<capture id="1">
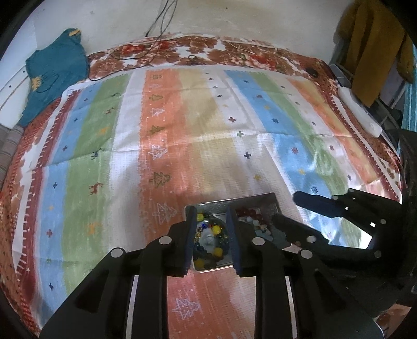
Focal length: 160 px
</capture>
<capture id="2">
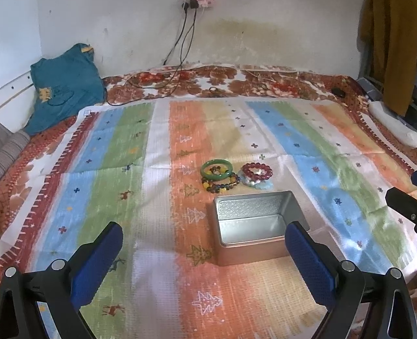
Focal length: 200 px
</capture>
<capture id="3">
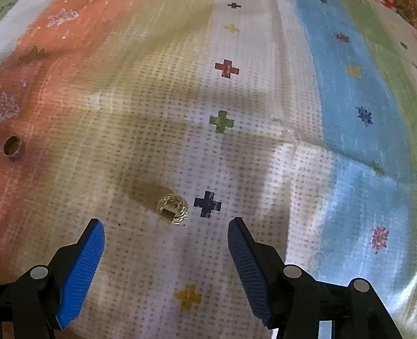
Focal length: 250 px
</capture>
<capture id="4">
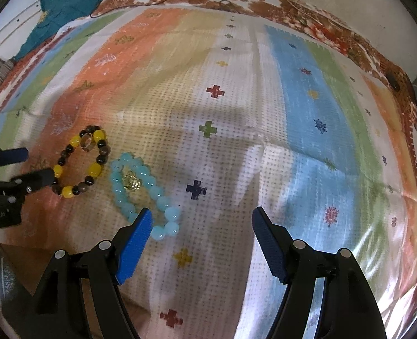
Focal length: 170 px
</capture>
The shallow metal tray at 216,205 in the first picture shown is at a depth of 23.1 centimetres.
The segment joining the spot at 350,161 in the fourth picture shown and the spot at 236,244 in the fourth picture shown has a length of 18.5 centimetres.
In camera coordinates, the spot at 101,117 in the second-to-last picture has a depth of 16.3 centimetres.
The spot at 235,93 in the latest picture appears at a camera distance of 18.0 centimetres.
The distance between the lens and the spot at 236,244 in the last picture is 12.5 centimetres.
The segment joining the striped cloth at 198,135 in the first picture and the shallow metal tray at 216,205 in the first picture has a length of 18.3 centimetres.
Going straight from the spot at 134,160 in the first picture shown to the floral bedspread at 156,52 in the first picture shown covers 63.3 centimetres.
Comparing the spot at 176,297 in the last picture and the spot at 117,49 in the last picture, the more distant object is the spot at 117,49 in the last picture.
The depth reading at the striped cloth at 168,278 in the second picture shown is 26.1 centimetres.
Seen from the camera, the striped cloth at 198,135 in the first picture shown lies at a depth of 35.3 centimetres.
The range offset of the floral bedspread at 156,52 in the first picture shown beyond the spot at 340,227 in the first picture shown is 30.8 centimetres.
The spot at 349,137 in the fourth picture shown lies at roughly 18.5 centimetres from the camera.
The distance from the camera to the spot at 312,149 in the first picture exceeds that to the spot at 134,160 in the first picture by 9.1 centimetres.
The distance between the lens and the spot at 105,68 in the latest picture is 19.2 centimetres.
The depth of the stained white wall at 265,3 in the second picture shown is 77.4 centimetres.
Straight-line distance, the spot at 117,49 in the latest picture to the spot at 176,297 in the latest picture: 34.9 centimetres.
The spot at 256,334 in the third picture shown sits 11.9 centimetres from the camera.
